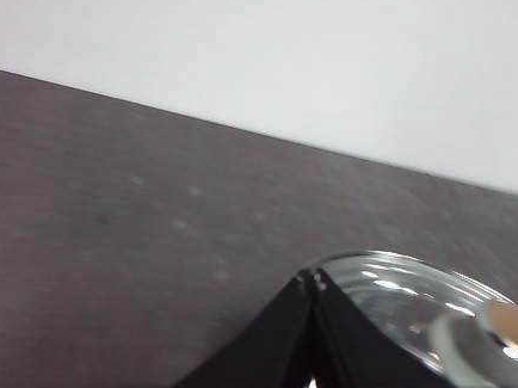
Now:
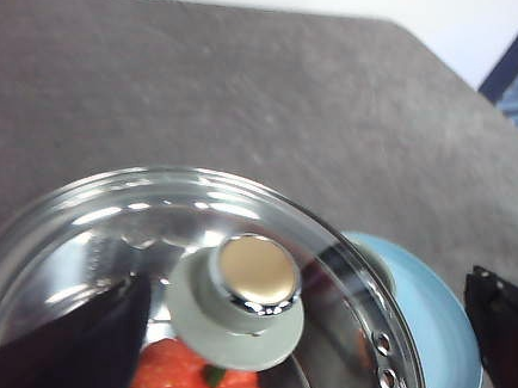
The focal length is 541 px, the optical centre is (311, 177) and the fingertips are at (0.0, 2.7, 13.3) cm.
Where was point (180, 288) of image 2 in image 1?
[444, 338]
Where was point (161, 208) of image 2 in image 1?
[425, 299]
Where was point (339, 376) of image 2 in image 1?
out of view
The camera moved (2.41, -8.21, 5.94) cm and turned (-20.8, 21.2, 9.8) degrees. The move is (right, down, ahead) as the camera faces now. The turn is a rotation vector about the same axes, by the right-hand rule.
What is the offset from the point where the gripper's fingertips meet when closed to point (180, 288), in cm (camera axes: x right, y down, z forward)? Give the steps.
In image 1: (444, 338)
Lens distortion: small
Corrected for the turn = (444, 338) rotated by (20.8, -21.2, -9.8) degrees = (246, 128)
Shift in y = 128 − 288 = -160 px
Pixels from centre = 128 − 177 = -49 px
Depth = (focal length × move down − pixels from centre × move ahead) / shift = (541 × (-8.21) − (-49) × 5.94) / (-160) = (-4441.61 − (-291.06)) / (-160) = -4150.55 / (-160) = 25.9 cm
Right of the camera = (x − centre x) × depth / focal length = (180 − 311) × 25.9 / 541 = -6.3 cm
Down from the camera = (y − centre y) × depth / focal length = (288 − 177) × 25.9 / 541 = 5.3 cm
Offset = (right, down, depth) − fingertips = (-6.3, 5.3, 25.9) − (0.0, 2.7, 13.3) = (-6.3, 2.6, 12.6) cm
If I closed now, would that point be between the fingertips? no
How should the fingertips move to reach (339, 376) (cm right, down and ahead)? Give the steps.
In image 1: out of view, so can't triangulate
Estimated depth ≈ 35.1 cm
Right of the camera = (x − centre x) × depth / focal length = (339 − 311) × 35.1 / 541 = 1.8 cm
Down from the camera = (y − centre y) × depth / focal length = (376 − 177) × 35.1 / 541 = 12.9 cm
Offset = (right, down, depth) − fingertips = (1.8, 12.9, 35.1) − (0.0, 2.7, 13.3) = (1.8, 10.2, 21.8) cm
If I closed now, would that point be between the fingertips? no
